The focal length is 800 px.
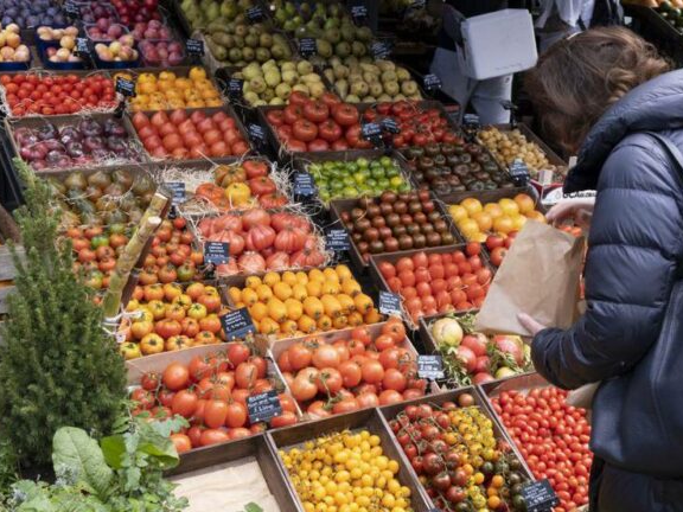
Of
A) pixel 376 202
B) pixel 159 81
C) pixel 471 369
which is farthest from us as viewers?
pixel 159 81

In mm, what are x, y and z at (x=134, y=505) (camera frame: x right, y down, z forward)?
(-575, 694, 2212)

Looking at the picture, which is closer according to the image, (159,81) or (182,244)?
(182,244)

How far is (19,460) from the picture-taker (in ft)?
7.98

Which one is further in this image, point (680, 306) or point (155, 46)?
point (155, 46)

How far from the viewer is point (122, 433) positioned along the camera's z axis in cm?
247

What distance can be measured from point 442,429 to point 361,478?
1.36 feet

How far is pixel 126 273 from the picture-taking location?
264 cm

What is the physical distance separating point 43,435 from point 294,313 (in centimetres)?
150

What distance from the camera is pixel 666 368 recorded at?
1745 millimetres

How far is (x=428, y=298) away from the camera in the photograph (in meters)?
3.96

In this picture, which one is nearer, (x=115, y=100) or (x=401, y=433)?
(x=401, y=433)

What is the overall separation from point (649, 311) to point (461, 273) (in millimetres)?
2494

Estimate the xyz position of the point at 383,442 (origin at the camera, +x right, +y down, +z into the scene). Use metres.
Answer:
(0.16, 0.72, 3.07)

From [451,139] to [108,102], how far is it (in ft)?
7.29

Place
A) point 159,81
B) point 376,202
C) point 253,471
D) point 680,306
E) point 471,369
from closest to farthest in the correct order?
point 680,306 → point 253,471 → point 471,369 → point 376,202 → point 159,81

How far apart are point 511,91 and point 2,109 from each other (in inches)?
162

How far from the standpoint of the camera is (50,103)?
485 cm

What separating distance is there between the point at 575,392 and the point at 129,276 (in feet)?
4.91

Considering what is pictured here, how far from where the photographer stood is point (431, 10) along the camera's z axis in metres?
6.04

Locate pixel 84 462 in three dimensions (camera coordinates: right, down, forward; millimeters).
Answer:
(-720, 580, 2231)

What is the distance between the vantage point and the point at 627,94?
183cm

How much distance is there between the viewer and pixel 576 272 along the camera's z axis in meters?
2.38
